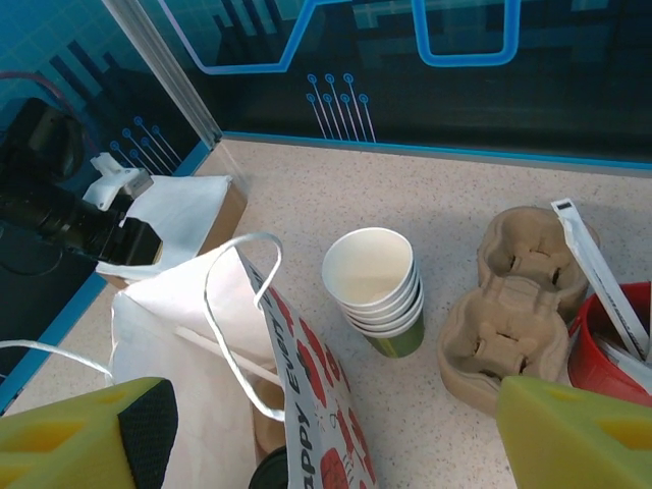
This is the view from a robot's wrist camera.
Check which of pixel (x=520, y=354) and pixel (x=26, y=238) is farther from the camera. Pixel (x=26, y=238).
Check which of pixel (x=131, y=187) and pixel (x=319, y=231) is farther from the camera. Pixel (x=319, y=231).
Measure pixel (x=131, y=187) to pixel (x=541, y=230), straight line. Approximately 49.0 cm.
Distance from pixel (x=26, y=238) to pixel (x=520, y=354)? Approximately 78.4 cm.
